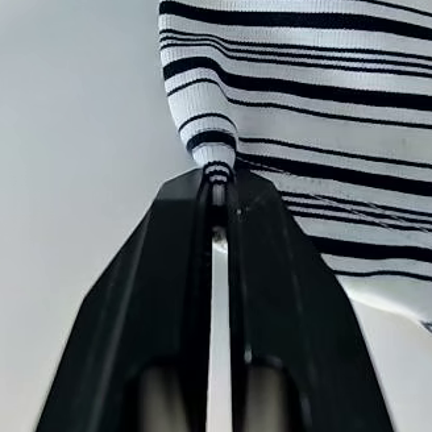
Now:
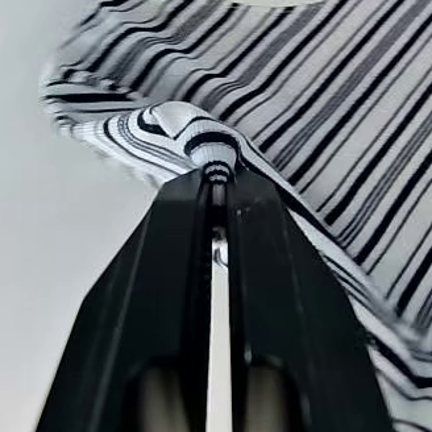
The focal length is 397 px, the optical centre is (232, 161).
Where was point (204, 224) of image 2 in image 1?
on the gripper
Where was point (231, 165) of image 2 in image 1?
on the gripper
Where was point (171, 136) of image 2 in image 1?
moved
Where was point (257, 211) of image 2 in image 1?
on the gripper
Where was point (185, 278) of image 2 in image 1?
on the gripper
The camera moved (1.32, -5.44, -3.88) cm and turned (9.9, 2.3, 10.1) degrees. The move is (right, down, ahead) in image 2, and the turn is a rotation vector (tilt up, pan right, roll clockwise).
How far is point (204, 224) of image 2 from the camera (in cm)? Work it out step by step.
Match in image 1: it moves with the camera, so can't triangulate
Depth ≈ 7.2 cm
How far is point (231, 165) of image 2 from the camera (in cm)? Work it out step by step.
Match in image 1: it moves with the camera, so can't triangulate
Depth ≈ 9.5 cm
